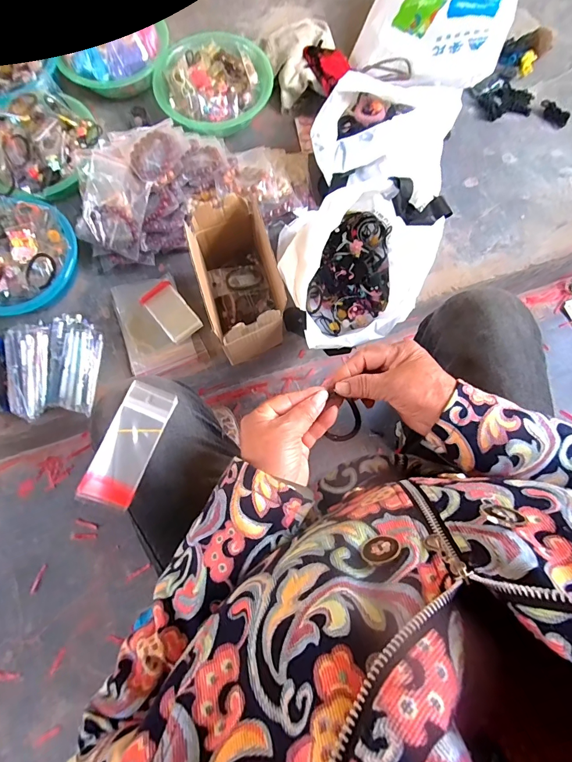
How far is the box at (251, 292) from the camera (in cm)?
61.4
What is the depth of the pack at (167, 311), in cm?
70.9
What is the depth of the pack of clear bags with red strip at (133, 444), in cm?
38.5
